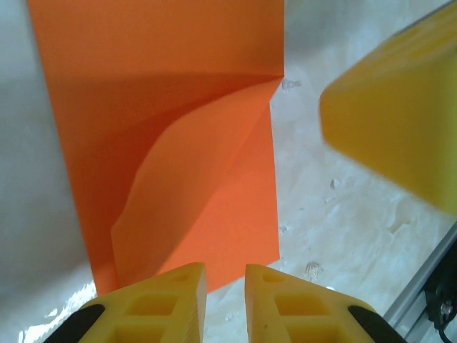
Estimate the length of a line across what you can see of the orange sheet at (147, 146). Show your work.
Actual span ≈ 9.5 cm
Opposite edges: (62, 146), (272, 146)
Span in the image = 272 − 62 = 210 px
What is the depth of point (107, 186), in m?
0.11
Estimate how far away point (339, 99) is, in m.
0.07
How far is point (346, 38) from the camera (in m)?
0.17
